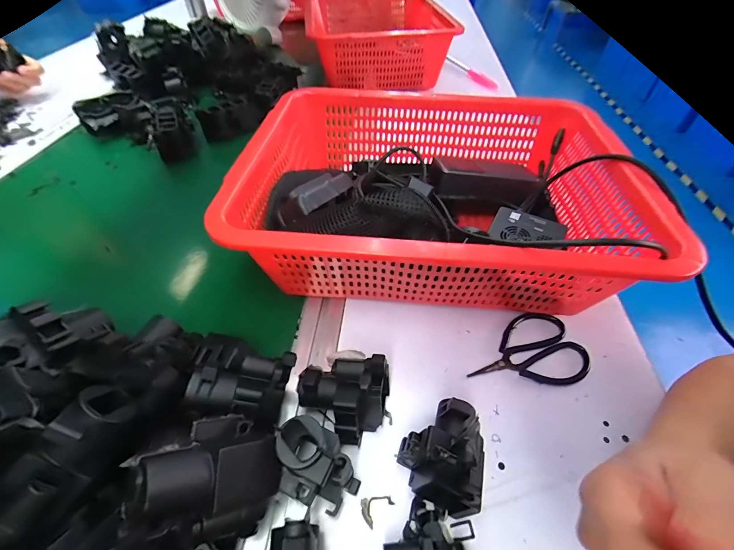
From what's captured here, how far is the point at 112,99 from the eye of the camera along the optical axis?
617mm

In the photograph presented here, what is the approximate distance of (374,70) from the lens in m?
0.67

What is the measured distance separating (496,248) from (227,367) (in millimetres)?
224

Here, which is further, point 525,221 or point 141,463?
point 525,221

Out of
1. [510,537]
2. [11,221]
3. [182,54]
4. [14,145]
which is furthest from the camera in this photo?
[182,54]

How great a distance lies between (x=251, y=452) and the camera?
20.0 cm

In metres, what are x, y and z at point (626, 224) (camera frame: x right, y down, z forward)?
(0.239, -0.047, 0.307)

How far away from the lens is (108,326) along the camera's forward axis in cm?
28.8

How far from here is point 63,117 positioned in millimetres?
649

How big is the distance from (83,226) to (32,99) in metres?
0.41

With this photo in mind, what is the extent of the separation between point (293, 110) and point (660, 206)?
0.40 metres

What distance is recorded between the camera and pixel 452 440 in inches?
9.20

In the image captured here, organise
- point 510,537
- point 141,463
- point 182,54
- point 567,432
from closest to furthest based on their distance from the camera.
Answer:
1. point 141,463
2. point 510,537
3. point 567,432
4. point 182,54

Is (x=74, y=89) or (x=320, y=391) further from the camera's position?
(x=74, y=89)

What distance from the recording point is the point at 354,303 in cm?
35.9

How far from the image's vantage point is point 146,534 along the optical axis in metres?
0.17

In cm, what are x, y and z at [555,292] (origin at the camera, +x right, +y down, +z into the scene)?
(17.0, 1.6, 30.2)

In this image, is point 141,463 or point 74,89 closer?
point 141,463

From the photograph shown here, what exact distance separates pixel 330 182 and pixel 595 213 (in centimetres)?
27.8

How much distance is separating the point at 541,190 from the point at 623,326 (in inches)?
6.97

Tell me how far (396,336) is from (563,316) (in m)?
0.17

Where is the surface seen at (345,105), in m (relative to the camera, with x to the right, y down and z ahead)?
(-0.028, -0.223, 0.446)

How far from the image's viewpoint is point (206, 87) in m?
0.73
